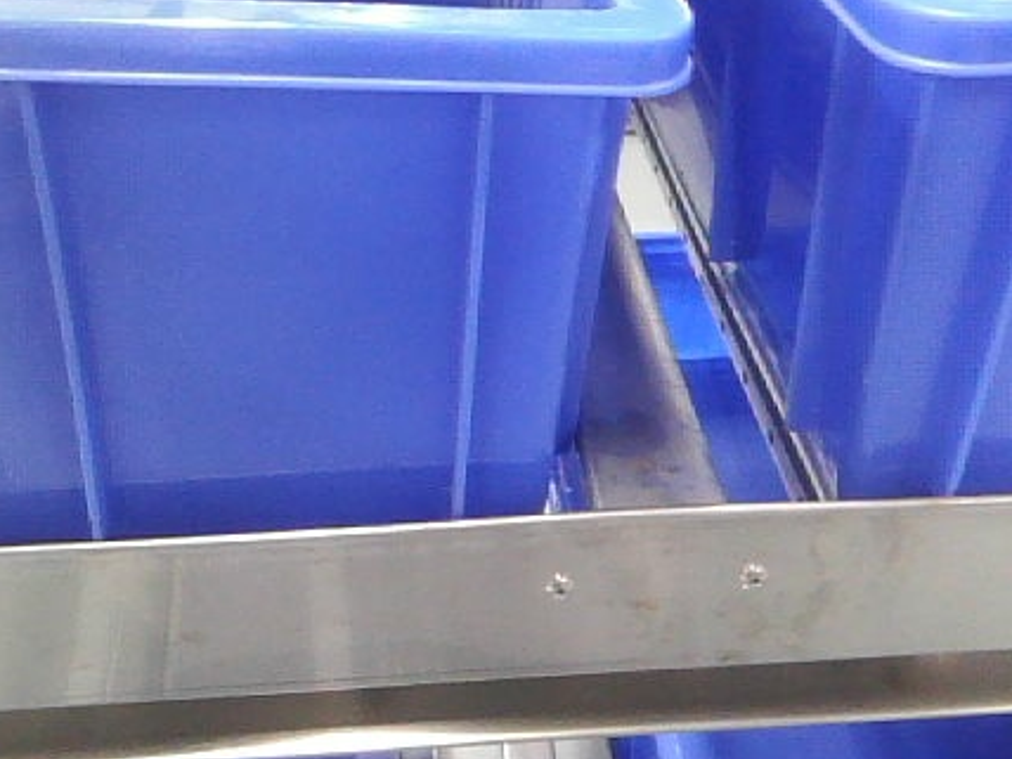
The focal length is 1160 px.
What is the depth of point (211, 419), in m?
0.317
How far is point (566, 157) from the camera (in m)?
0.282
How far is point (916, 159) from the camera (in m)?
0.290
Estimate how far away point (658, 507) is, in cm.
33.5
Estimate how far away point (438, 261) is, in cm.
29.7
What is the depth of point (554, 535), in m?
0.331
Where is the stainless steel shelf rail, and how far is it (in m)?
(67, 656), 0.344 m
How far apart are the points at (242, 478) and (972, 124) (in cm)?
21.5
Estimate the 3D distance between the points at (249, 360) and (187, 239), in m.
0.039
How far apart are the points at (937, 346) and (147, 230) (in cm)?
21.3
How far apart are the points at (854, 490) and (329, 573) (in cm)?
15.8
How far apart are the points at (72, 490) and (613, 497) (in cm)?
15.4
